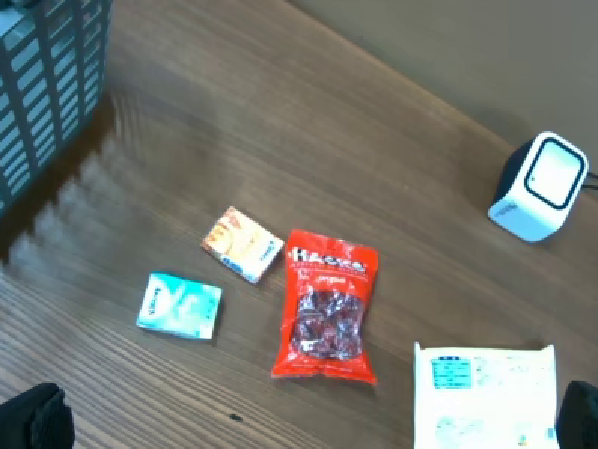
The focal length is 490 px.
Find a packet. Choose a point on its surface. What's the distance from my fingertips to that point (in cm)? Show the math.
Where the fingertips would meet: at (310, 409), depth ≈ 9.5 cm
Packet: at (333, 265), depth ≈ 55.2 cm
Ahead = object depth − fingertip depth = 55.2 − 9.5 = 45.7 cm
Right of the fingertips ≈ 2.1 cm
Down from the fingertips ≈ 0.0 cm
Straight-line distance = √(ahead² + right² + down²) = √(45.7² + 2.1² + 0.0²) = 45.7 cm
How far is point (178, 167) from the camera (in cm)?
55.7
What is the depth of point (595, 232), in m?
0.731
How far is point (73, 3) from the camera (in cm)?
32.7
